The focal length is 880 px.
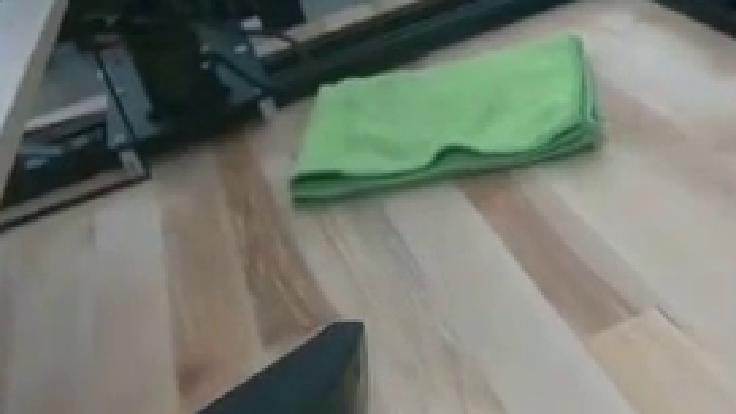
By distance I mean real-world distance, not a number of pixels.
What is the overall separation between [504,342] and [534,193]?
0.398 feet

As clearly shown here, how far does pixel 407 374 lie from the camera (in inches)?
15.49

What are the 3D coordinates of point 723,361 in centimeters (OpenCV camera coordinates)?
(14.4, 6.3, 34.2)

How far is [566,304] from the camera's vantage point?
0.401 metres

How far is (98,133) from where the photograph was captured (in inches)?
27.16

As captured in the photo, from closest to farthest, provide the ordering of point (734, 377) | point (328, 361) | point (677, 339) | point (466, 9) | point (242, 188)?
point (328, 361) → point (734, 377) → point (677, 339) → point (242, 188) → point (466, 9)

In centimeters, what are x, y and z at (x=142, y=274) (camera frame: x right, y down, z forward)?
(-13.1, 4.0, 54.0)

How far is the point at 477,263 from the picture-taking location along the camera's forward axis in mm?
448

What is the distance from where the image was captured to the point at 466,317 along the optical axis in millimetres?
416

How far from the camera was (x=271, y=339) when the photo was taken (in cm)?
44.8

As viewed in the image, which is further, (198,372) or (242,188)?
(242,188)

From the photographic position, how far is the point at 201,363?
0.448 meters

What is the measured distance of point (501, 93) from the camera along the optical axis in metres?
0.576

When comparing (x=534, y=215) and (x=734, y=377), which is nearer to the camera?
(x=734, y=377)

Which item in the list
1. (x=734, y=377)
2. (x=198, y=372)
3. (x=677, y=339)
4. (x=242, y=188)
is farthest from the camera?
(x=242, y=188)

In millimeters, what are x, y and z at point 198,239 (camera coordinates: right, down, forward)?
(-102, 20, 558)

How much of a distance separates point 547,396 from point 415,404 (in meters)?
0.058

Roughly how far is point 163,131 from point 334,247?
22.5 cm

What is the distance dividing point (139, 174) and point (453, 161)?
250 mm

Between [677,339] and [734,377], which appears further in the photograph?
[677,339]

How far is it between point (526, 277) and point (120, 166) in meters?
0.362

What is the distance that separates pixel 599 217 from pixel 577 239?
0.063ft

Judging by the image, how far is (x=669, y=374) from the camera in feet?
1.130
